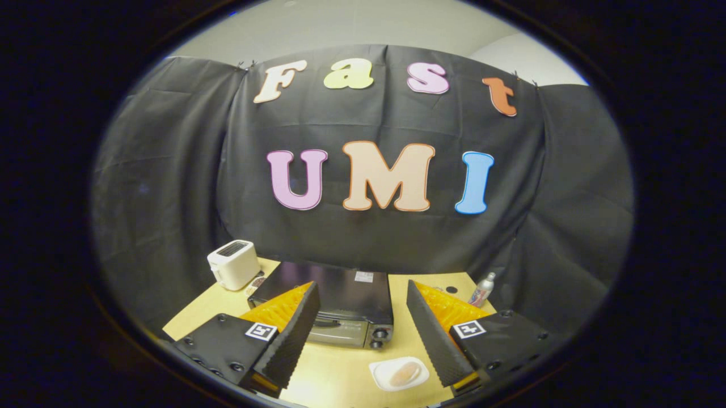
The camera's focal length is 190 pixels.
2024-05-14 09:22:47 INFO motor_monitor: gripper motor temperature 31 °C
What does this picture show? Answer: It is a fisheye view of an open two-jawed gripper over a table holding a black oven-like appliance and a few smaller items, with colourful letters on a black curtain behind.
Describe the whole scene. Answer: A gripper with two dark and orange jaws reaches over a pale table seen through a round fisheye lens. On the table are a black boxy appliance with knobs, a white appliance, a small bottle and a white dish with something brownish on it. Behind the table, large coloured letters are fixed to a black curtain.
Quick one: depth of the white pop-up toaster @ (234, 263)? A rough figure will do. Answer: 528mm
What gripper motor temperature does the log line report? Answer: The log line reports a gripper motor temperature of 31 °C.
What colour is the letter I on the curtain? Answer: Blue
